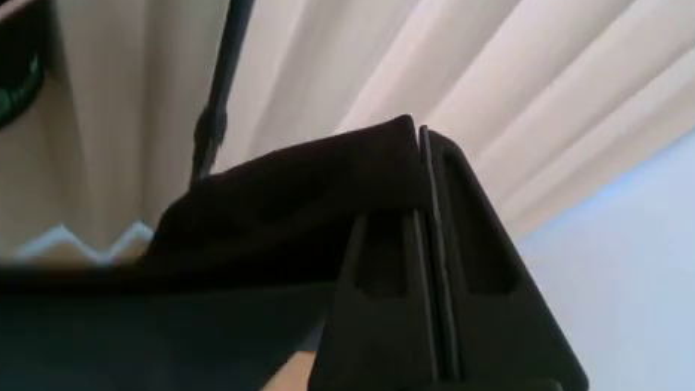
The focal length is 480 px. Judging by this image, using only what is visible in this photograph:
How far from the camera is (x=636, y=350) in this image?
1101 mm

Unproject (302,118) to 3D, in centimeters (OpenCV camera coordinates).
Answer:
(-7.6, -13.7, 84.6)

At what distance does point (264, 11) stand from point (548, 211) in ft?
3.326

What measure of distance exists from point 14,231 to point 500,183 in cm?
110.0

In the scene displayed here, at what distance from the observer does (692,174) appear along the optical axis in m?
1.012

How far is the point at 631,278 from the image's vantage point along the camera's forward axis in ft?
3.695

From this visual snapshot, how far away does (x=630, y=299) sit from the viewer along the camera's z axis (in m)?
1.126

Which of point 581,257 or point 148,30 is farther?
point 581,257

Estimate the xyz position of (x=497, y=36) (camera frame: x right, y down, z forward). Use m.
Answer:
(0.232, -0.245, 0.714)

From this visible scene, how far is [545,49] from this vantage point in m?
0.767

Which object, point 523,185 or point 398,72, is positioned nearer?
point 398,72

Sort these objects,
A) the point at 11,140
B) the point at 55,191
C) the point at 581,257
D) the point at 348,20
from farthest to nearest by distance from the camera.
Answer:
the point at 581,257 > the point at 55,191 > the point at 11,140 > the point at 348,20

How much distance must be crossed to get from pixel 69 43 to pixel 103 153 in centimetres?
28.9

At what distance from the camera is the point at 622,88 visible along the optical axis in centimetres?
89.7

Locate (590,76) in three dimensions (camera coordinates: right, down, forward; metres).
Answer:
(0.449, -0.220, 0.850)

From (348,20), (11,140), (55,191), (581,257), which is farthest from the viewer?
(581,257)

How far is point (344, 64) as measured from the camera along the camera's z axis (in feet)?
2.352

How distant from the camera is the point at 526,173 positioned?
1.131m

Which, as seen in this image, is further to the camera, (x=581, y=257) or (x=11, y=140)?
(x=581, y=257)

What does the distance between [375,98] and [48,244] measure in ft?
2.958

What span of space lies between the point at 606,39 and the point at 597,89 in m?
0.136

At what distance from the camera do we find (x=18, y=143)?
86.2 cm

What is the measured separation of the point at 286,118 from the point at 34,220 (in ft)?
2.083
